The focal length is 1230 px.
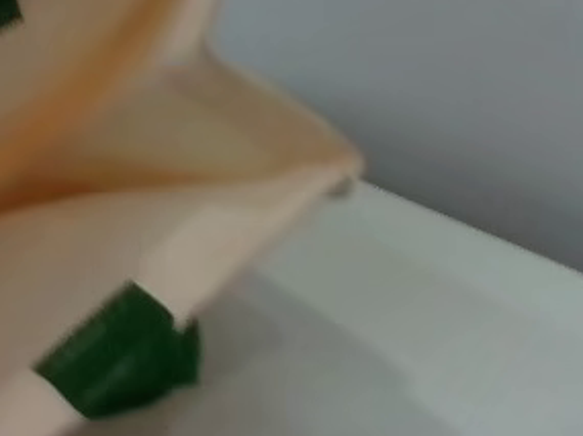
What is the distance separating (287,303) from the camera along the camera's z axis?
1.498ft

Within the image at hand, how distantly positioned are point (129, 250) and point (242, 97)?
5.5 centimetres

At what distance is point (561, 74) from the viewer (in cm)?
45.7

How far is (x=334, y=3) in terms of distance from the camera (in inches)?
20.82

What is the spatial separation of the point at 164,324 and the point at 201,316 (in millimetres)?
128

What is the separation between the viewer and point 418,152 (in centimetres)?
53.0

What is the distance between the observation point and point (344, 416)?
0.40 m

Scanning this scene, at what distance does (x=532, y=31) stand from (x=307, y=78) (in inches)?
5.34

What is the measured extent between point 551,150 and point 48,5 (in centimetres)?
20.7

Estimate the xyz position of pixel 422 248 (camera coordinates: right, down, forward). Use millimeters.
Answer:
(50, 12, 478)

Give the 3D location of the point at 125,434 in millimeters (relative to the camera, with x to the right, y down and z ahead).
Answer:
(-54, 71, 404)

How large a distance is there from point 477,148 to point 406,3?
0.07 m

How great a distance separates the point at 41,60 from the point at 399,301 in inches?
6.17

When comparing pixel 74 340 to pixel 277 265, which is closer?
pixel 74 340

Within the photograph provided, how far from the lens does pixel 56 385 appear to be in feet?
1.07

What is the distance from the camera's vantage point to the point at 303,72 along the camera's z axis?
0.57 meters

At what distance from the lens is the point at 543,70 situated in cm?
46.2

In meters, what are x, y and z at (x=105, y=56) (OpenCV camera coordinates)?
(-0.059, -0.051, 0.389)

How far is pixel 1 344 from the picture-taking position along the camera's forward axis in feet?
1.18
